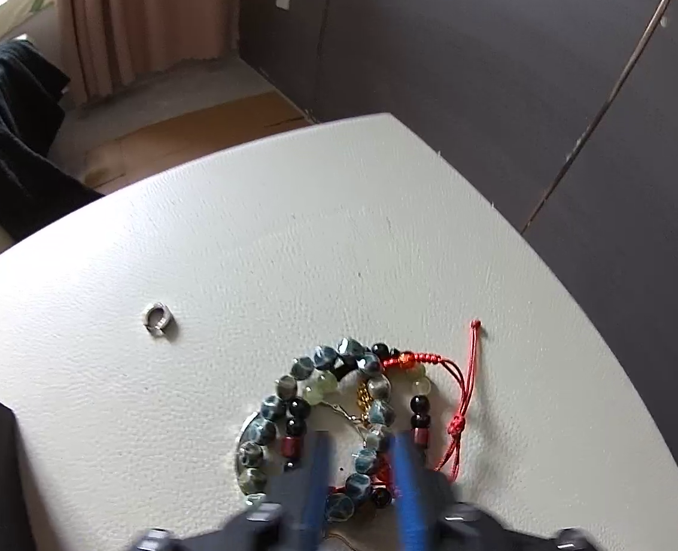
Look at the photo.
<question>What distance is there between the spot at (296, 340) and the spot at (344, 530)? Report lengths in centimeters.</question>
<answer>7.7</answer>
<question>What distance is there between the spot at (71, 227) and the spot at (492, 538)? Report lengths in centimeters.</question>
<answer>23.8</answer>
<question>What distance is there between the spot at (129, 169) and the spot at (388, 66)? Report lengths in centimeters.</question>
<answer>70.6</answer>
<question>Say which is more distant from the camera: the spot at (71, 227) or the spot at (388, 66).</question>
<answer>spot at (388, 66)</answer>
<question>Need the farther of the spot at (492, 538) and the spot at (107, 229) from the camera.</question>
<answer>spot at (107, 229)</answer>
